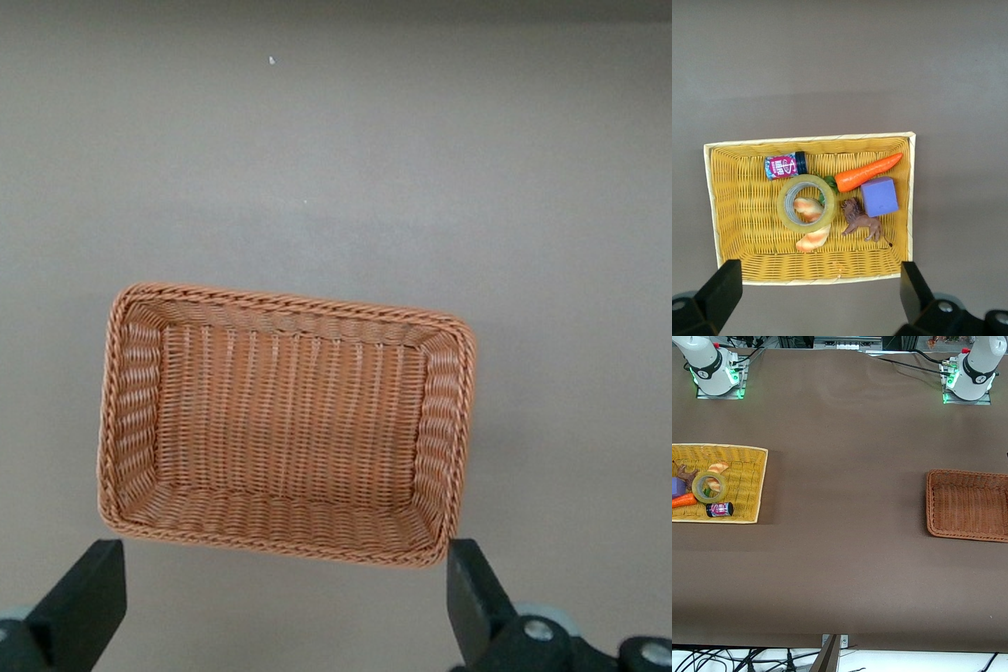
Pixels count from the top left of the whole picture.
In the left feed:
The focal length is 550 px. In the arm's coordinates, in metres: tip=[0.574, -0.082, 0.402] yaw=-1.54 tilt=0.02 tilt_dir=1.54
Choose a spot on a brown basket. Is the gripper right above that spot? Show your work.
Brown basket: at (291, 305)
Spot straight below the gripper: (322, 370)
Offset right in the picture ≈ -0.025 m
Offset up in the picture ≈ 0.069 m
Picture right, in the arm's axes = (cos(yaw), sin(yaw)) = (cos(-1.54), sin(-1.54)) = (0.031, -1.000)
Picture up, in the arm's axes = (-sin(yaw), cos(yaw)) = (1.000, 0.031)
Move = offset right * picture right + offset up * picture up = -0.025 * (0.031, -1.000) + 0.069 * (1.000, 0.031) = (0.068, 0.027) m
Goal = tip + move = (0.574, -0.082) + (0.068, 0.027) = (0.642, -0.055) m
Distance to move = sqrt(0.068^2 + 0.027^2) = 0.073 m
Lined up (within 0.02 m)? 0.073 >= 0.02, so no
